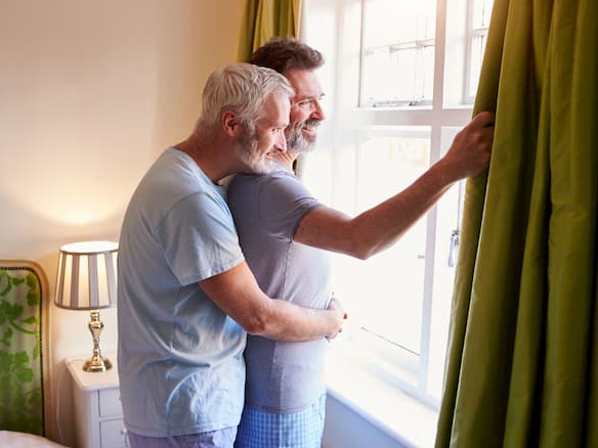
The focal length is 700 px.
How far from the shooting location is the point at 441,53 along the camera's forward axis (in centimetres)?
205

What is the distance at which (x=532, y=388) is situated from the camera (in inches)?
48.0

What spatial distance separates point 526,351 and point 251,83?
0.76m

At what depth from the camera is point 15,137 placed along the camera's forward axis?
2.70 meters

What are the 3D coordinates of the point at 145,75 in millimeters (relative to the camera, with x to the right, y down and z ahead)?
(-634, -617, 2905)

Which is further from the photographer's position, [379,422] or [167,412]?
[379,422]

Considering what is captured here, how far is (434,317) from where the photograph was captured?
85.6 inches

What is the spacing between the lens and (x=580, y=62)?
1140mm

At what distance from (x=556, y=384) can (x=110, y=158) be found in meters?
2.15

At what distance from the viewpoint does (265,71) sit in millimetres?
1540

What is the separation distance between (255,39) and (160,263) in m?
1.42

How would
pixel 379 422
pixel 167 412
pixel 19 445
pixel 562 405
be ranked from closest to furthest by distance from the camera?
1. pixel 562 405
2. pixel 167 412
3. pixel 379 422
4. pixel 19 445

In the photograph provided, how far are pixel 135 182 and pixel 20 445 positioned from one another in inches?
43.2

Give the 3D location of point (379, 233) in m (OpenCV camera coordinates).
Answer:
(0.16, 0.02, 1.40)

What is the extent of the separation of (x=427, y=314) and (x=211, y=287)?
3.13 feet

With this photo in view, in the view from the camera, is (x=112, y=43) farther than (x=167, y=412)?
Yes

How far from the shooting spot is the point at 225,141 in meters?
1.52

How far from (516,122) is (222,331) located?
751 mm

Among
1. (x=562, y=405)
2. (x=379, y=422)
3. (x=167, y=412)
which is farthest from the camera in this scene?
(x=379, y=422)

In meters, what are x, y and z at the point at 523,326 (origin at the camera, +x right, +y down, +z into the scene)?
(0.39, 0.18, 1.23)

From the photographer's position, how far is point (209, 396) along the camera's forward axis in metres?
1.51

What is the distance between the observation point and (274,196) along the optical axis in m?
1.53

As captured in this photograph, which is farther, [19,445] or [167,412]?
[19,445]
